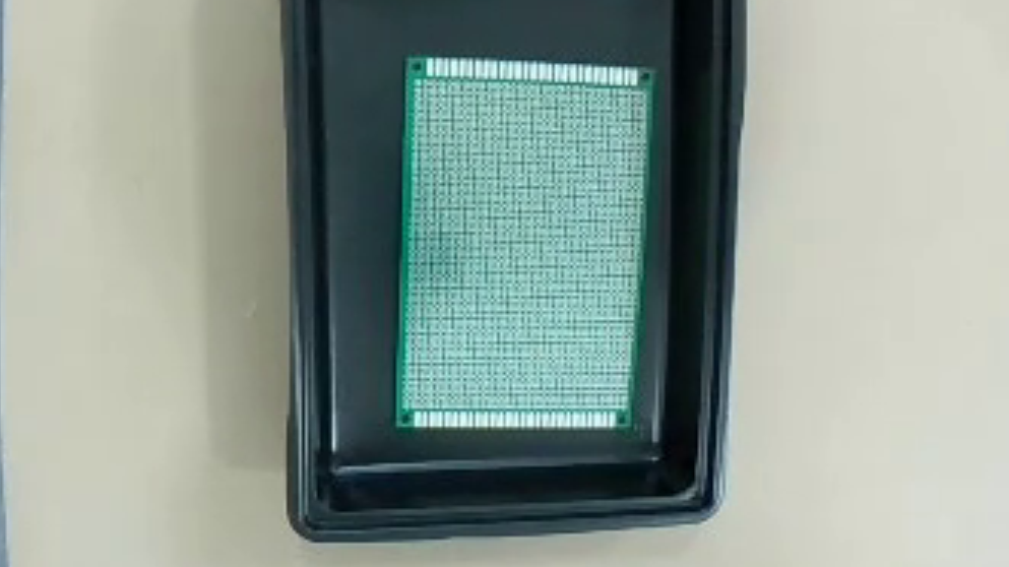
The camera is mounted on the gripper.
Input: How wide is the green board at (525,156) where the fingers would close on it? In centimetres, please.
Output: about 7.9 centimeters
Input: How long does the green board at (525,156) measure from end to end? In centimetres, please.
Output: about 11.9 centimeters
